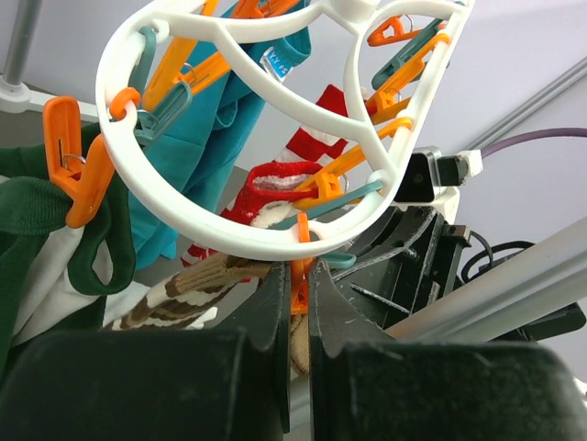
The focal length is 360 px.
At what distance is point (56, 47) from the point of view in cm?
60.3

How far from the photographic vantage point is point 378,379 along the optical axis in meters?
0.032

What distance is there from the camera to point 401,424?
0.029m

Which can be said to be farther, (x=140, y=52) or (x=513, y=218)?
(x=513, y=218)

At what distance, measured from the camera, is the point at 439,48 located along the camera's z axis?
0.218 m

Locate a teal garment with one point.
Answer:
[215, 138]

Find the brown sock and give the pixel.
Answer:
(174, 294)

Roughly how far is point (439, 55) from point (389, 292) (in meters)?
0.151

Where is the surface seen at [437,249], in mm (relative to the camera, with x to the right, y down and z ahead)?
(99, 20, 255)

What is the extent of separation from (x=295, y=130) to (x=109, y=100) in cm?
76.4

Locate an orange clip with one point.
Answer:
[300,292]

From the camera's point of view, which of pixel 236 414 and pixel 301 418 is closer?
pixel 236 414

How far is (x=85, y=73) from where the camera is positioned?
0.649 meters

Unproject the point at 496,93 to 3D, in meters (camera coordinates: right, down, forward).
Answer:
(0.498, -0.320, 0.890)

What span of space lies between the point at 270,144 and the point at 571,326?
2.389 feet

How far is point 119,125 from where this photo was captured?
0.405 feet

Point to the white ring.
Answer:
(238, 234)

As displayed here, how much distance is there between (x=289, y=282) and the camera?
118 millimetres

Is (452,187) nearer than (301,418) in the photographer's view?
No

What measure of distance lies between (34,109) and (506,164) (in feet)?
3.464

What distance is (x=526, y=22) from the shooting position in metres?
0.750
